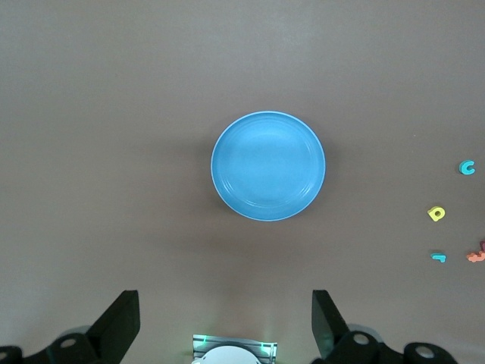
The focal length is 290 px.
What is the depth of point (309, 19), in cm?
44.9
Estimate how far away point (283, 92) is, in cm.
48.8
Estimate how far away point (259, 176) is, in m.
0.53
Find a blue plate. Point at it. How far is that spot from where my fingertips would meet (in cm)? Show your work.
Where the fingertips would meet: pixel (226, 296), depth ~ 16.4 cm
Blue plate: pixel (269, 167), depth ~ 52.8 cm
Ahead = object depth - fingertip depth = 52.8 - 16.4 = 36.4 cm
Right of the fingertips ~ 5.4 cm
Down from the fingertips ~ -9.5 cm
Distance = sqrt(ahead**2 + right**2 + down**2) = sqrt(36.4**2 + 5.4**2 + (-9.5)**2) = 38.0 cm
